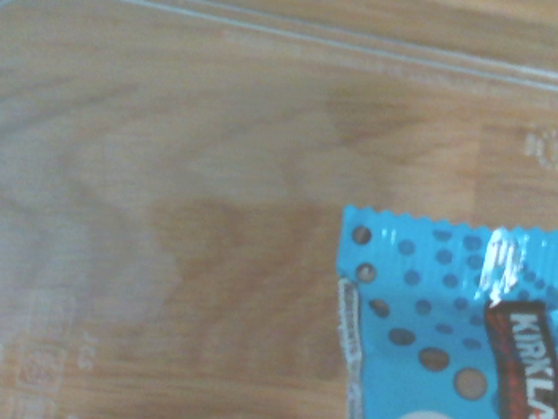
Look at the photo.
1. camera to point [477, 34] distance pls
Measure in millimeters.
186
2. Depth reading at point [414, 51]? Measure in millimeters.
184
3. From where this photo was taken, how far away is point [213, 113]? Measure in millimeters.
179
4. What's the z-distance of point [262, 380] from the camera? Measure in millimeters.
181
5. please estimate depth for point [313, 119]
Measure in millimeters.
182
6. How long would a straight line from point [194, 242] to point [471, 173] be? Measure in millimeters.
54
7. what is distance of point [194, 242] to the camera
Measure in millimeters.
179
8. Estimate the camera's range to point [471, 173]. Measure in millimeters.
186
